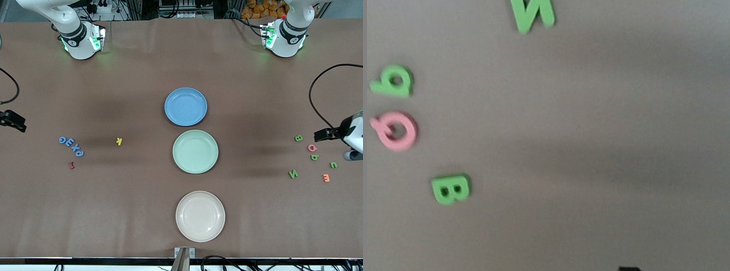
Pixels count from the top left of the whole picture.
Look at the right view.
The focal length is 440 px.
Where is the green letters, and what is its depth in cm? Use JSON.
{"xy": [394, 80], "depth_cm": 36.6}
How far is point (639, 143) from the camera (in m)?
0.378
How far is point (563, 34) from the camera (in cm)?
35.3
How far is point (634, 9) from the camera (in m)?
0.347
